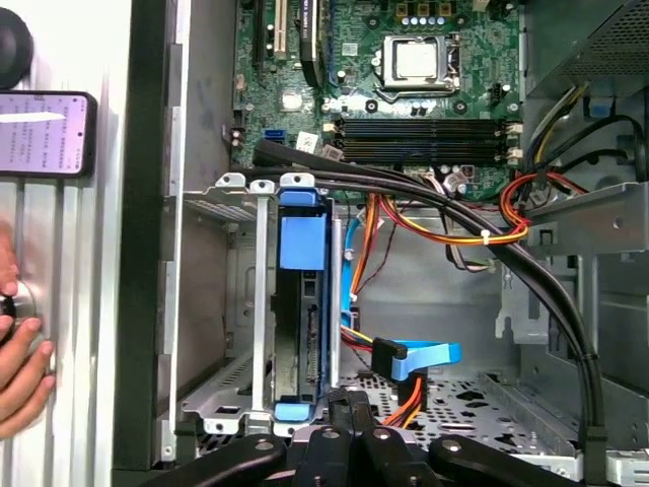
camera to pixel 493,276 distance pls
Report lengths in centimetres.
34.9

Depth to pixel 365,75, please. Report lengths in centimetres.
34.6

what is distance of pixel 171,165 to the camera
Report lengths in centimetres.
19.6

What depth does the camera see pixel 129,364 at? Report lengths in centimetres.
18.6

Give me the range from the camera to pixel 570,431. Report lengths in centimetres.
23.4

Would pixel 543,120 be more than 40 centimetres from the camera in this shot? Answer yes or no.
no

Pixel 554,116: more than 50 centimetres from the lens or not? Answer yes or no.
no

